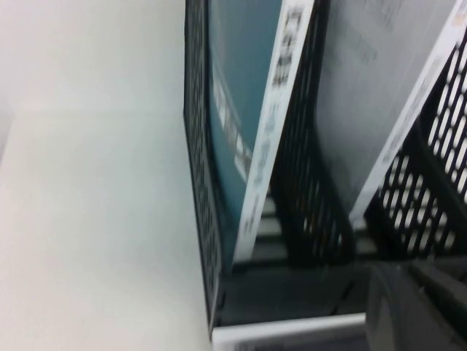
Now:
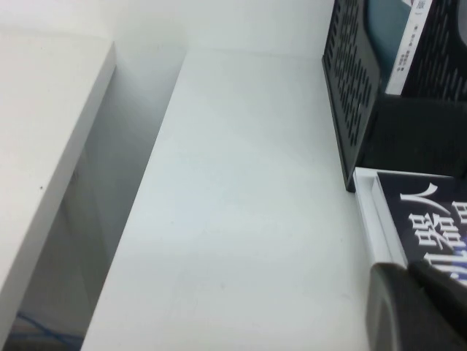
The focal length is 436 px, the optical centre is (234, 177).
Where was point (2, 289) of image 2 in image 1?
out of view
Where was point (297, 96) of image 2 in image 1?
[157, 189]
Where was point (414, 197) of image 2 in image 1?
out of view
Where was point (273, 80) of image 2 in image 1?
[130, 165]
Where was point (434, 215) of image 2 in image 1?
out of view
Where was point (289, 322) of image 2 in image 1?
out of view
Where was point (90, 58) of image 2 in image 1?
out of view
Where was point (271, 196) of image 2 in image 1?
out of view
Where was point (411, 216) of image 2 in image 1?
out of view
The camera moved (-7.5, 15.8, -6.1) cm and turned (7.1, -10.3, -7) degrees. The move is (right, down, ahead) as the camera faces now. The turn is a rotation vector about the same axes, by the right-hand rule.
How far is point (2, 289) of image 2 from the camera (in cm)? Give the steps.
In image 1: out of view, so can't triangulate
Depth by eye ≈ 29.6 cm
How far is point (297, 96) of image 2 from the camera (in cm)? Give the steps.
In image 1: (157, 189)
Lens distortion: small
Corrected for the turn = (157, 189) rotated by (-7.1, 10.3, 7) degrees = (232, 238)
Parallax in y = 238 - 96 = 142 px
Pixels from centre = 238 - 177 = 61 px
Depth = (focal length * move down - pixels from centre * move ahead) / parallax = (436 * 15.8 - 61 * (-6.1)) / 142 = (6888.8 - (-372.1)) / 142 = 7260.9 / 142 = 51.1 cm
